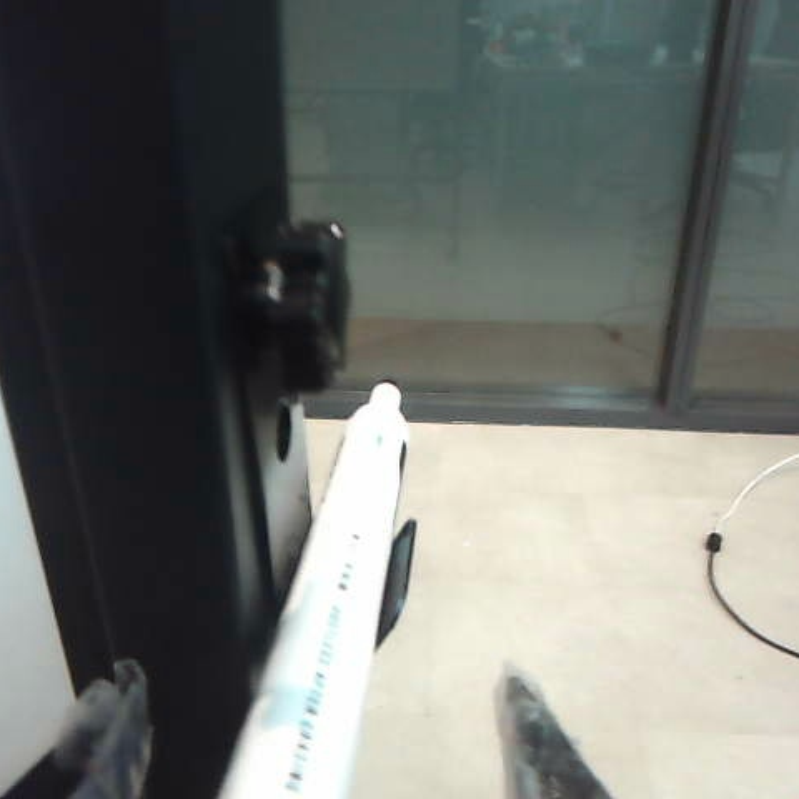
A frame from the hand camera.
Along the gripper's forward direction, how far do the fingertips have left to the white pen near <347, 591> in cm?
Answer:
2.2 cm
